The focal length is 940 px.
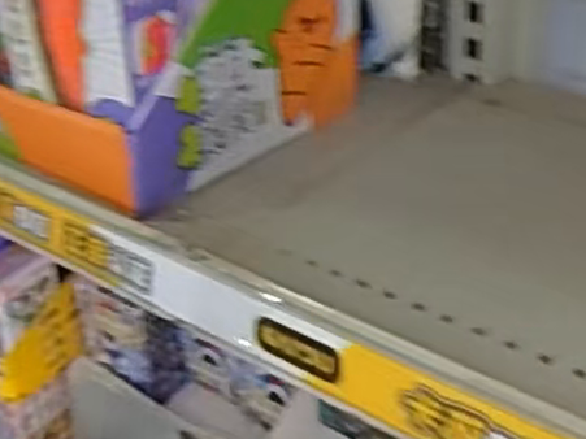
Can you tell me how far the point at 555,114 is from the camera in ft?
1.847

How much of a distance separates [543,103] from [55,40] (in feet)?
0.983

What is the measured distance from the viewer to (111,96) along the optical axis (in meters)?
0.465

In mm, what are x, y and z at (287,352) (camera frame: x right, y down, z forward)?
(-3, 56, 411)

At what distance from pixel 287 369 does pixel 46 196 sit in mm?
172

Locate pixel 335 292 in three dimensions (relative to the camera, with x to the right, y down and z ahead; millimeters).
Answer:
(18, 31, 417)

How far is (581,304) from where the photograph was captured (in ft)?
1.358

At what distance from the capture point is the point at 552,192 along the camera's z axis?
487 mm

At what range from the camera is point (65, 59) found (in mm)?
481

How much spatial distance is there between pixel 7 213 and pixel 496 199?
0.270 meters

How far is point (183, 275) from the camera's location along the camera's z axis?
442mm

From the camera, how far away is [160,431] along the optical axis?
33.87 inches

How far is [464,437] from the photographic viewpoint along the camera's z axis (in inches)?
14.25

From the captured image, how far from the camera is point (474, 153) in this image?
0.525 metres

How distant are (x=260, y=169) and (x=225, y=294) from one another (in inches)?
4.44

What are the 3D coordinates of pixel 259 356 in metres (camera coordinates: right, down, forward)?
(-0.015, 0.060, 0.425)
